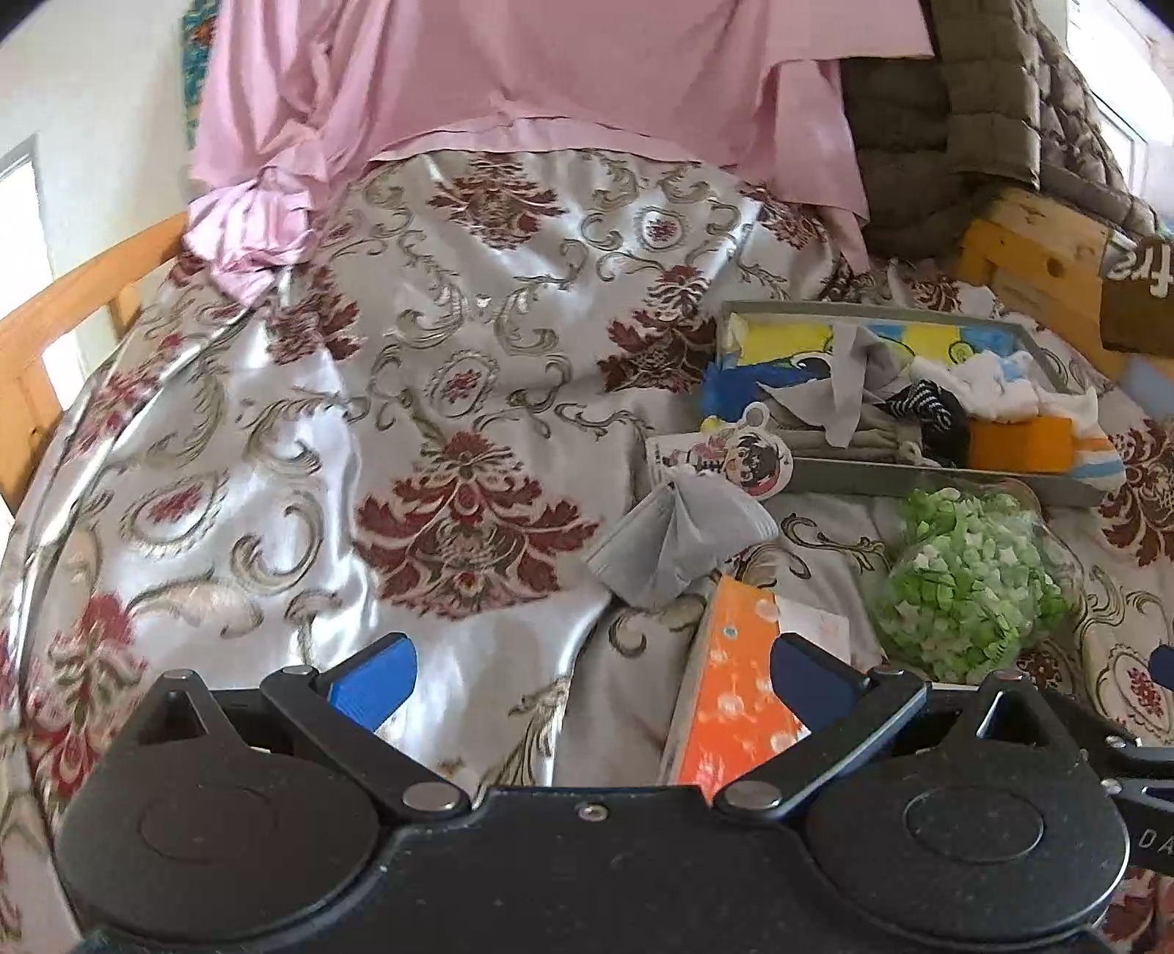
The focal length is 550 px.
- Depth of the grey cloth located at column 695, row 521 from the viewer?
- About 29.4 cm.
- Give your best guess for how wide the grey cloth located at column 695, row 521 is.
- Probably around 9.4 cm.
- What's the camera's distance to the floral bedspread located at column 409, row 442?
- Depth: 39.5 cm.
